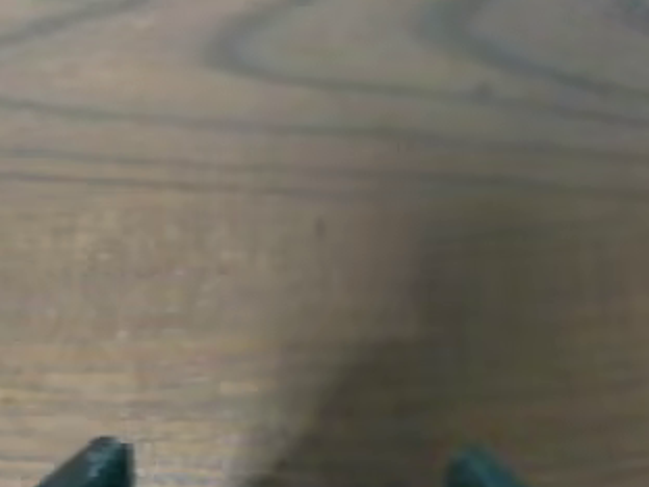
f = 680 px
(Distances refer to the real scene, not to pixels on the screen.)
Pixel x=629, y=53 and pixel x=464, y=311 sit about 12.9 centimeters from each other.
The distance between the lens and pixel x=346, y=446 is 22.7 centimeters.
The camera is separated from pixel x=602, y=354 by 23.6 centimeters.
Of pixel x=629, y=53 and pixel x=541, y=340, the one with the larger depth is pixel x=629, y=53.
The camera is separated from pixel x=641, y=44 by 27.9 centimeters.
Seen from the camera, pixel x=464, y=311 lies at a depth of 24.3 centimeters.
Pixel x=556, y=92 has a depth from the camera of 27.3 centimeters.
